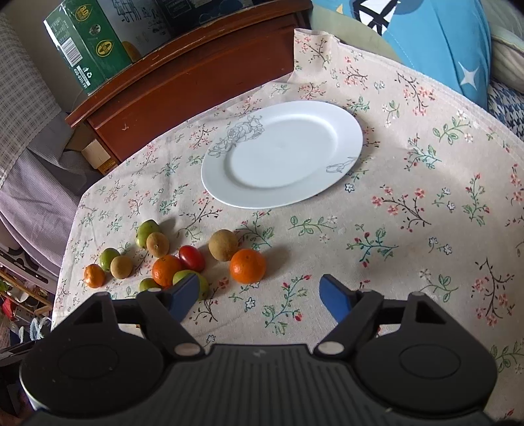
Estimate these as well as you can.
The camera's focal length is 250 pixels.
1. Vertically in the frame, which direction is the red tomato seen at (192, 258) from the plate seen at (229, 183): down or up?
down
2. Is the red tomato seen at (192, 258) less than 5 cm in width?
Yes
